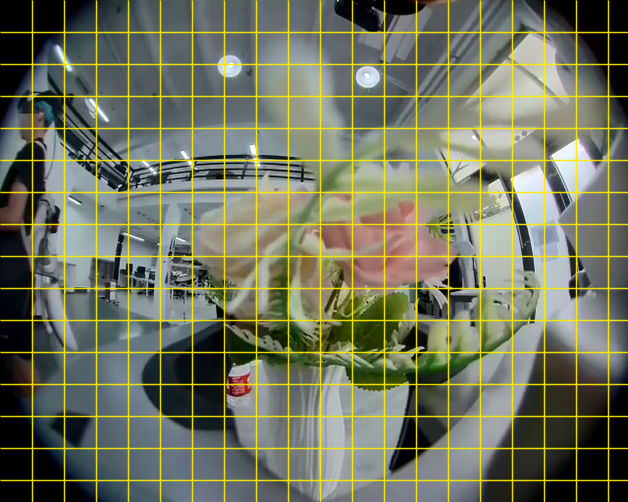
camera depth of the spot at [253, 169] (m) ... 3.14
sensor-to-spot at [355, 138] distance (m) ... 3.93
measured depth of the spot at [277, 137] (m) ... 3.98
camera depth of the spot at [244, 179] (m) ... 2.77
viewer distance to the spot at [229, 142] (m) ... 3.97
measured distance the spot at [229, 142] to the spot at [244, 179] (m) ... 2.83
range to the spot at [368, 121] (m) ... 3.92
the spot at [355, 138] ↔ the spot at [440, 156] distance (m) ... 2.51
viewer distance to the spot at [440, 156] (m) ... 2.54
